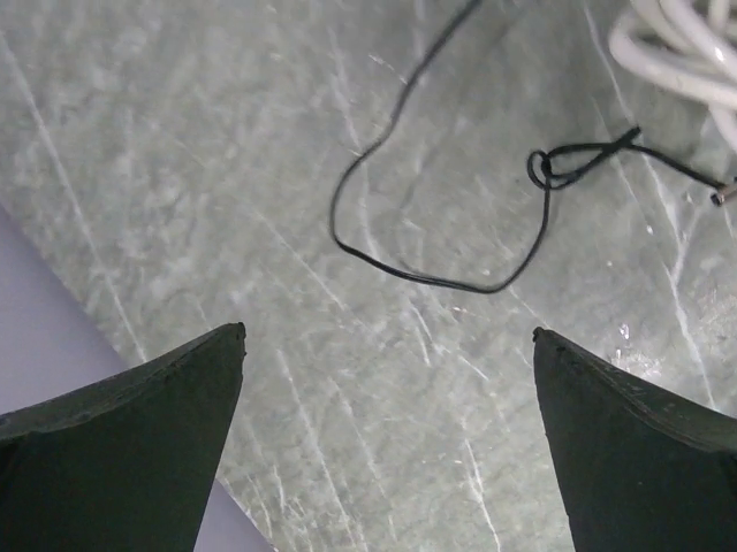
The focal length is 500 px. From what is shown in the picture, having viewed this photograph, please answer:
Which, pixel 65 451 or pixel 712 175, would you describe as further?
pixel 712 175

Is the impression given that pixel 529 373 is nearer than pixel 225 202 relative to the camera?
Yes

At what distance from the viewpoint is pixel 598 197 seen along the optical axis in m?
0.221

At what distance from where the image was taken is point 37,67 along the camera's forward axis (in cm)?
35.3

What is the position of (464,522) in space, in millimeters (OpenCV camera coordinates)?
(60, 153, 302)

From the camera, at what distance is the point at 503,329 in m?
0.258

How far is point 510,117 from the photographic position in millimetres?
228

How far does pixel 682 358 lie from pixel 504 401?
0.091 m

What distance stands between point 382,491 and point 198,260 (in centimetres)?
19.4

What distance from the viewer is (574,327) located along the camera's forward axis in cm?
24.1

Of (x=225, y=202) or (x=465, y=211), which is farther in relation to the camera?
(x=225, y=202)

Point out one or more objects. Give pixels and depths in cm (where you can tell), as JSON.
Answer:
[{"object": "thin black wire", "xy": [428, 280]}, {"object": "table", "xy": [185, 150], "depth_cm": 31.7}]

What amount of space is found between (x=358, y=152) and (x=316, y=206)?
0.041m

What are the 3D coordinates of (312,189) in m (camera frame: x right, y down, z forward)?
(-0.031, -0.049, 0.285)

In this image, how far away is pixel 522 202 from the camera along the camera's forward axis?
236 millimetres

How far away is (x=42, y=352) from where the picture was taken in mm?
390

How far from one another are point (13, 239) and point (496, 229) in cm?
38.9

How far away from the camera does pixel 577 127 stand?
21.7 centimetres
